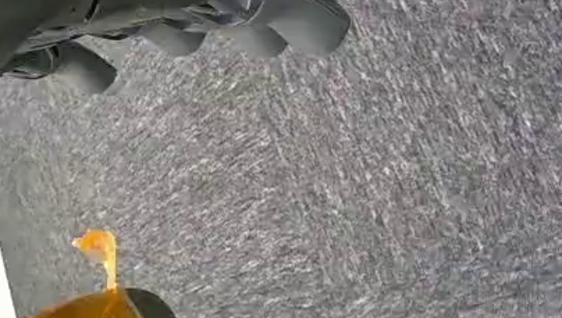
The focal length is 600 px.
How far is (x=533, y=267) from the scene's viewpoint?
51.7cm

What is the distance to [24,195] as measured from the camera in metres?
1.03

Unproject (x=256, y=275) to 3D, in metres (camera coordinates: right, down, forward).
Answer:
(-0.030, 0.138, 0.698)

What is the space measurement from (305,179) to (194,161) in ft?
0.57

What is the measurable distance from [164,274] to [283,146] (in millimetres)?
267

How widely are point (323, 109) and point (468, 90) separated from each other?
14.9cm

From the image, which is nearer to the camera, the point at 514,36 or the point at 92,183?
the point at 514,36

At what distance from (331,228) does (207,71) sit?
0.25m

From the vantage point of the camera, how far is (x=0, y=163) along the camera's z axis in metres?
1.08

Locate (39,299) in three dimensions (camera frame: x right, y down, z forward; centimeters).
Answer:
(-43.4, 25.2, 100.8)

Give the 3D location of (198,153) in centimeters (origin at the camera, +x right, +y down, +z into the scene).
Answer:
(-10.7, -0.6, 75.5)

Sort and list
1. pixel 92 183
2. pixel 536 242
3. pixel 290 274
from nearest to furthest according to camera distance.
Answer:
1. pixel 536 242
2. pixel 290 274
3. pixel 92 183

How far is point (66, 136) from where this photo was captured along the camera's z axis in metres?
0.94

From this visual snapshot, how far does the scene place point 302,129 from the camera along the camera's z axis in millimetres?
657

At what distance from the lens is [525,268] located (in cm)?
52.1

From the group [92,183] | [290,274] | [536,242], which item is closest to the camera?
[536,242]

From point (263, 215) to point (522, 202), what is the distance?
0.28 metres

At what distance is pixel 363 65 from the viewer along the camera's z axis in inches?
24.10

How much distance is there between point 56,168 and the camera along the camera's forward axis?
0.96 metres

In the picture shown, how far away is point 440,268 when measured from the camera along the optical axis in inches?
22.24

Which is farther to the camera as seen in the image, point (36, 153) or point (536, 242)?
point (36, 153)

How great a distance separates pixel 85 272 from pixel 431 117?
0.60 metres

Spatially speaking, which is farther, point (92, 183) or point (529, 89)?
point (92, 183)
